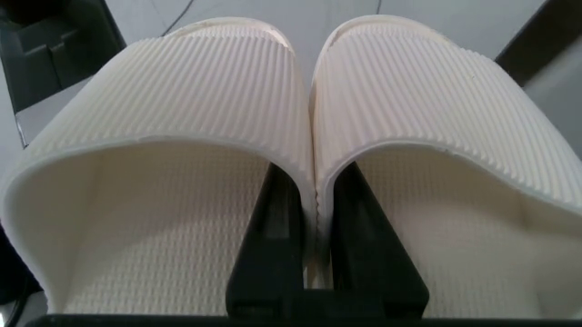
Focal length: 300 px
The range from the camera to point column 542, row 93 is 12.5 in.
